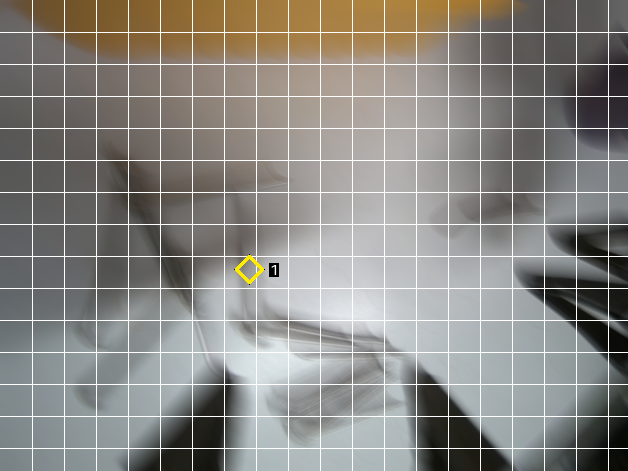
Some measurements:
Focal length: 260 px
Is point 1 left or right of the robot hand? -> I'd say left.
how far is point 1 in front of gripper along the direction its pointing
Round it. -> 6 centimeters in the pointing direction.
